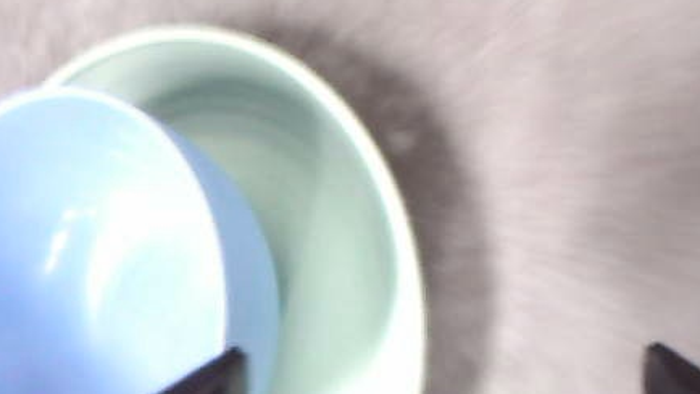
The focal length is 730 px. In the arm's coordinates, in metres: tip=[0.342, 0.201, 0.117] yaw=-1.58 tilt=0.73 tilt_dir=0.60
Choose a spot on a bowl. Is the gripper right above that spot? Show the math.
Bowl: pixel (62, 278)
Spot straight below the gripper: (589, 362)
Gap right in the picture: about -0.175 m
Gap up in the picture: about 0.025 m
Picture right, in the arm's axes = (cos(yaw), sin(yaw)) = (cos(-1.58), sin(-1.58)) = (-0.009, -1.000)
Picture up, in the arm's axes = (-sin(yaw), cos(yaw)) = (1.000, -0.009)
Move = gap right * picture right + gap up * picture up = -0.175 * (-0.009, -1.000) + 0.025 * (1.000, -0.009) = (0.027, 0.175) m
New position = tip + move = (0.342, 0.201) + (0.027, 0.175) = (0.369, 0.376) m
Length of the move = sqrt(0.027^2 + 0.175^2) = 0.177 m
Lined up (within 0.02 m)? 0.177 >= 0.02, so no
